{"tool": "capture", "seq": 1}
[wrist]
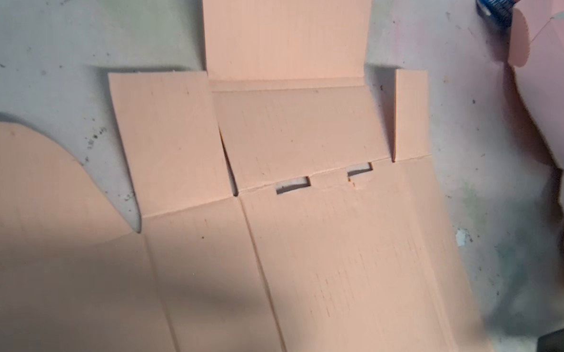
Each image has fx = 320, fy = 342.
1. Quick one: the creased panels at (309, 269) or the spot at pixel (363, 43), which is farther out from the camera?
the spot at pixel (363, 43)
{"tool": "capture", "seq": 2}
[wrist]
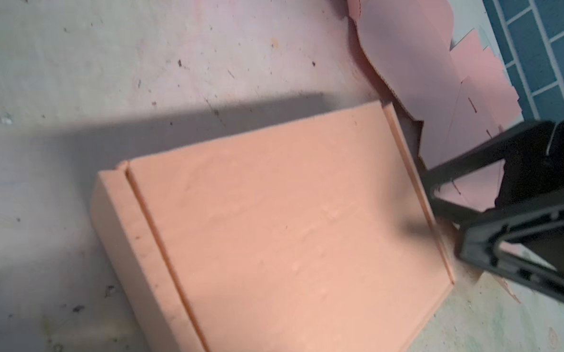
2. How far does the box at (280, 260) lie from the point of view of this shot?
4.3 in
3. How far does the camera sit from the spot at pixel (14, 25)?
4.8 in
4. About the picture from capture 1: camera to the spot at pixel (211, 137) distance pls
5.2 in
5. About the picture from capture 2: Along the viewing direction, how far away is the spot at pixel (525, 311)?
13.6 in
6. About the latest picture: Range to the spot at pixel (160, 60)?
6.2 in
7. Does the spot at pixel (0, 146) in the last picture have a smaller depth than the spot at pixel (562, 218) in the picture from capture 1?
yep
